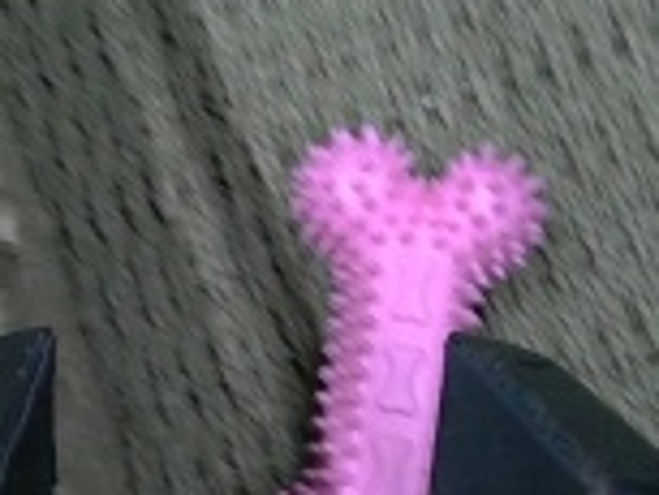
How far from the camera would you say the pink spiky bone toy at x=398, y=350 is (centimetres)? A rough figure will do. 21
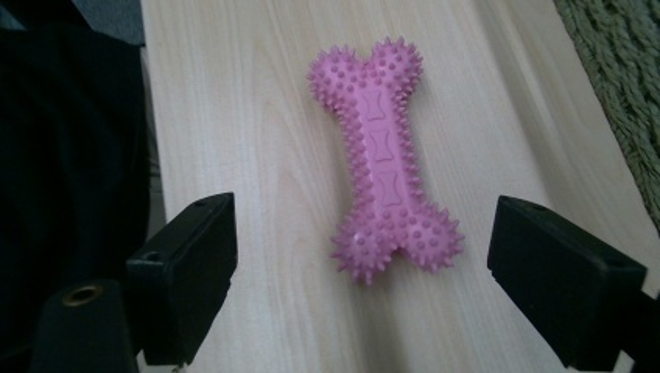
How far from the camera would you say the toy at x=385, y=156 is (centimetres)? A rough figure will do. 15
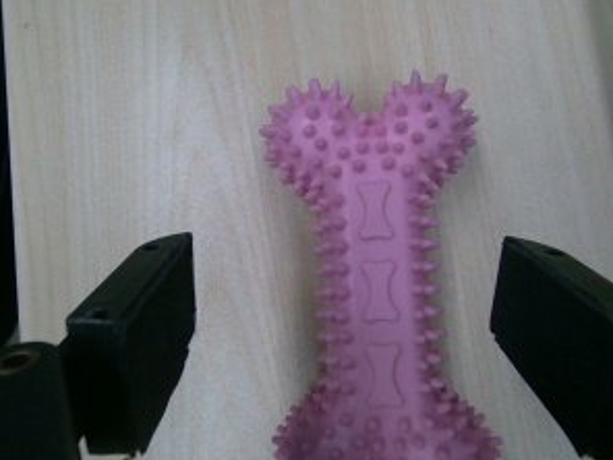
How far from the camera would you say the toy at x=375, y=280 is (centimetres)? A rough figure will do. 12
